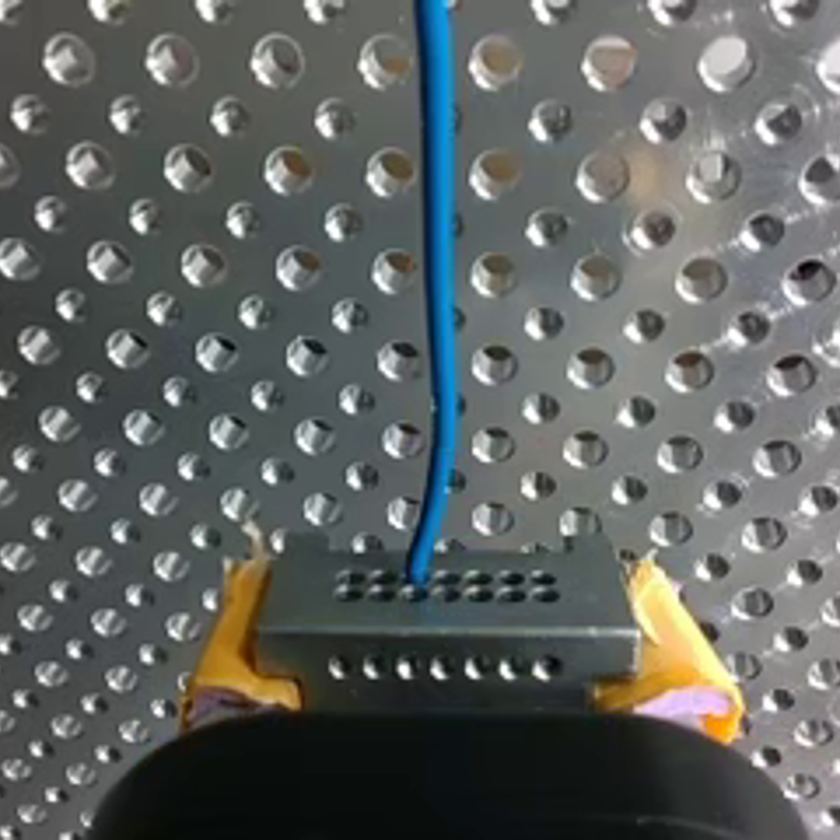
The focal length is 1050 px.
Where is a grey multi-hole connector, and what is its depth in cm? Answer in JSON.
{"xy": [502, 638], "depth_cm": 11.1}
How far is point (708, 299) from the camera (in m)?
0.208
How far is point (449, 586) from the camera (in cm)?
12.0
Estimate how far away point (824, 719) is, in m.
0.263
